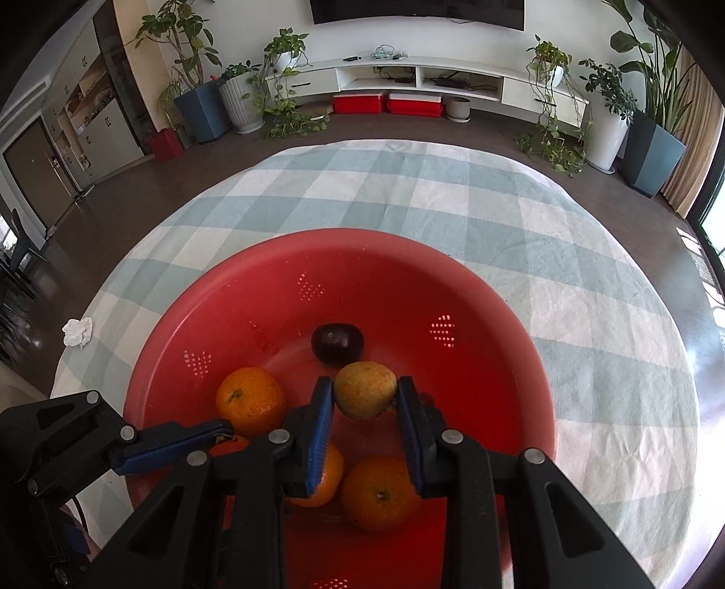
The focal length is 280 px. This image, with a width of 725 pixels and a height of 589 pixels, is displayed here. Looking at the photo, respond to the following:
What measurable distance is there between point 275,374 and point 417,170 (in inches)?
9.60

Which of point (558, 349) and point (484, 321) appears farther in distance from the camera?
point (558, 349)

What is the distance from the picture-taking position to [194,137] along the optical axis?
1.817 metres

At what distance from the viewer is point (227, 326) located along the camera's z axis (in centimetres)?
14.7

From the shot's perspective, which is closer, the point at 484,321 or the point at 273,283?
the point at 484,321

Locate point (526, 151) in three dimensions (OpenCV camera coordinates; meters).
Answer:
(0.929, -0.930, 1.178)

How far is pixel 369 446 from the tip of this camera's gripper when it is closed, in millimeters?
34

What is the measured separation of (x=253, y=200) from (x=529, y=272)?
0.276 meters

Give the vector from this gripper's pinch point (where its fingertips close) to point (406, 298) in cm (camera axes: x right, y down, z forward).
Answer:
(2.1, -4.4, 1.0)

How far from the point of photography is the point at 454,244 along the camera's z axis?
204 mm

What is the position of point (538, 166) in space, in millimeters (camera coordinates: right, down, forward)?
(920, -783, 1098)

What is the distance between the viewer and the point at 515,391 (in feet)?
0.305

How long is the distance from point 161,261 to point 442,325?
11.04 inches

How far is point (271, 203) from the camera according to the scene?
0.850ft

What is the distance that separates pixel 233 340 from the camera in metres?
0.152

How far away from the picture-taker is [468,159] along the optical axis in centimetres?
27.3

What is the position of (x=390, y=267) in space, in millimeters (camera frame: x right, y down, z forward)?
(13, -23, 135)

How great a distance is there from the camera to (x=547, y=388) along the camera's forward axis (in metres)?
0.087

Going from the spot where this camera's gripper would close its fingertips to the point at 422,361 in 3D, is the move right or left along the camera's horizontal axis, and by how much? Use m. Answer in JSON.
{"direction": "right", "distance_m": 0.030}

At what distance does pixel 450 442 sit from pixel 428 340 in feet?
0.235

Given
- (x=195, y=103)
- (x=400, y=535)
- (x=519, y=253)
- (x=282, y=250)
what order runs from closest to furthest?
(x=400, y=535), (x=282, y=250), (x=519, y=253), (x=195, y=103)

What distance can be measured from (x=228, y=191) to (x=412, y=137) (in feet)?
4.500

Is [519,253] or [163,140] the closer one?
[519,253]

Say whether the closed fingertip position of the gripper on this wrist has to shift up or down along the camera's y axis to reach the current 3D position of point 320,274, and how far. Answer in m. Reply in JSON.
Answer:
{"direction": "up", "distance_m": 0.058}

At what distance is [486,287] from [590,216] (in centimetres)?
24.6

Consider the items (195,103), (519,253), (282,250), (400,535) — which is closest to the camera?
(400,535)

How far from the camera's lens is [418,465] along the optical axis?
0.072 m
